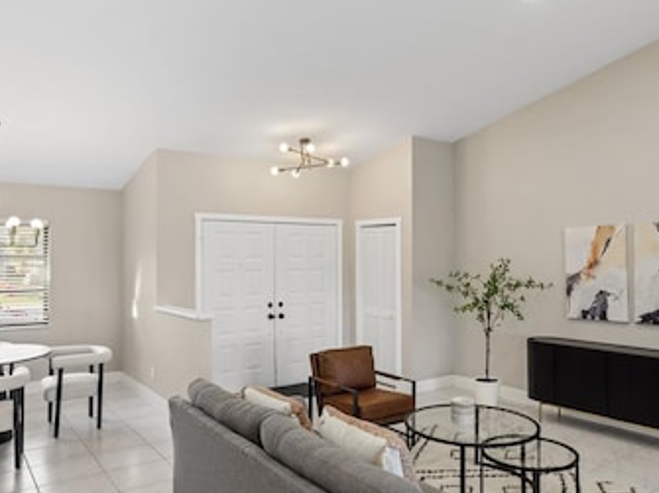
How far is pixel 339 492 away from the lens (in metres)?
1.92

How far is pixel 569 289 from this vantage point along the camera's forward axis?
5.34 m

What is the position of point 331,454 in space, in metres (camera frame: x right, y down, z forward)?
(0.01, 0.78, 2.08)

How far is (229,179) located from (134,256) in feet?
4.71

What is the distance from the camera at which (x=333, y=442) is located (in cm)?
237

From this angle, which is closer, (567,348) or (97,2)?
(97,2)

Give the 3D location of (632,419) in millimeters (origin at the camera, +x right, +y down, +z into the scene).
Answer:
(2492, 1423, 4469)

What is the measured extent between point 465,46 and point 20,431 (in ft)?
14.9

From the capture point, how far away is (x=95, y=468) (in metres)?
4.19

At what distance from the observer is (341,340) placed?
23.6 ft

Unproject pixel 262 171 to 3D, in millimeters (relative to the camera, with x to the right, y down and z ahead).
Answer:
(-774, -873, 6772)

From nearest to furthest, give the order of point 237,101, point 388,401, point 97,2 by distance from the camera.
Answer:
point 97,2 < point 388,401 < point 237,101

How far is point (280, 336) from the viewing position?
677 cm

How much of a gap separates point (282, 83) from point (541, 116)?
2.69 m

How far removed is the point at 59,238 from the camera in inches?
267

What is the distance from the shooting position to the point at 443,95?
5.44 meters

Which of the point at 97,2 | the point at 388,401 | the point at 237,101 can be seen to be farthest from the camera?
the point at 237,101

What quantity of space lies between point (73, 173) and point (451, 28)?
4432mm

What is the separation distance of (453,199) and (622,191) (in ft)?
6.65

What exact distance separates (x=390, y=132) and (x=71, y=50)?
10.6 feet

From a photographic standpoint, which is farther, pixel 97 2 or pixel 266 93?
pixel 266 93

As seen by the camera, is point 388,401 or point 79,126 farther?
point 79,126

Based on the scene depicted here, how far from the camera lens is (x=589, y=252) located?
5.20 metres
